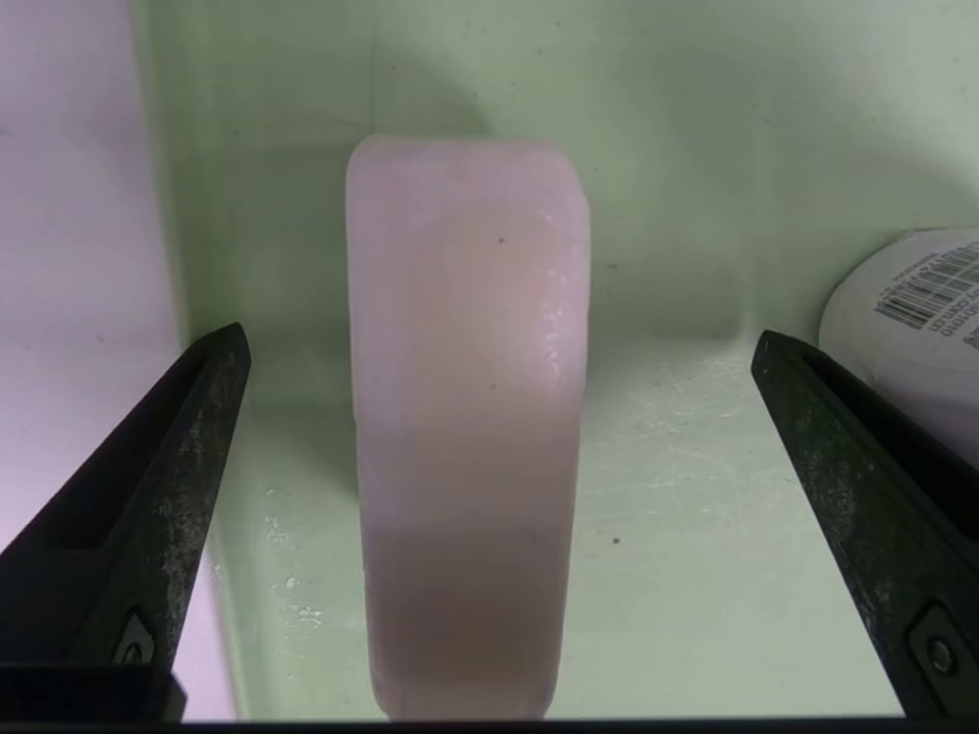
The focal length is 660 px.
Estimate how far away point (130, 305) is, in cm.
13.3
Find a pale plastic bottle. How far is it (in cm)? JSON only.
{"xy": [465, 207], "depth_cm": 7.4}
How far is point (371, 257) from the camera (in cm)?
7.6
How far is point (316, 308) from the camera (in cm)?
13.4
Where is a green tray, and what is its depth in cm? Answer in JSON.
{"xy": [773, 134], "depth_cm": 12.5}
